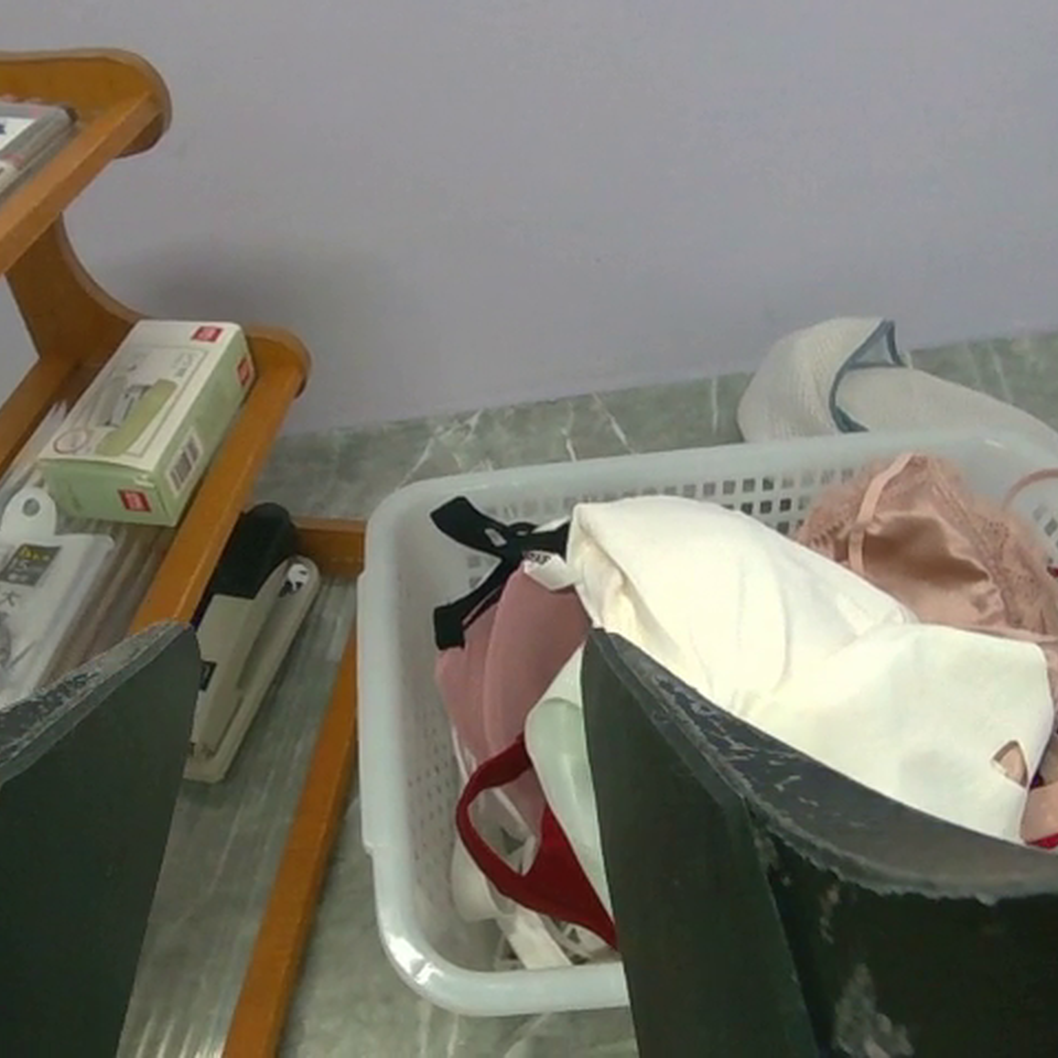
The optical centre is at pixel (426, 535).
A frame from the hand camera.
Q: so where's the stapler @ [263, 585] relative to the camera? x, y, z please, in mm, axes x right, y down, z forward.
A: (-89, 27, 517)
